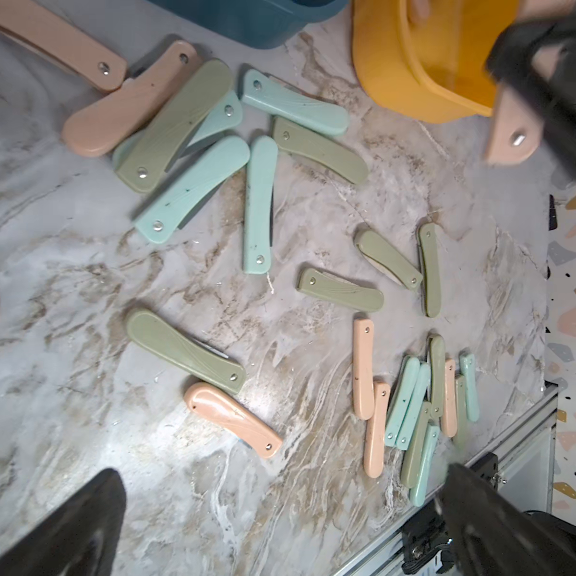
**Question:** Is the sage green knife at (150, 330) within a radius of 10 cm around the gripper fingertips?
[a] No
[b] Yes
**Answer:** [a] No

**Question:** Tell me the along-axis distance from the gripper's tips to the peach knife at (207, 401).
[a] 20.3 cm
[b] 12.1 cm
**Answer:** [b] 12.1 cm

**Question:** How far left or right should I steer the arm to line up with the peach knife at (207, 401)?
[a] 5.6 cm to the right
[b] 5.6 cm to the left
**Answer:** [b] 5.6 cm to the left

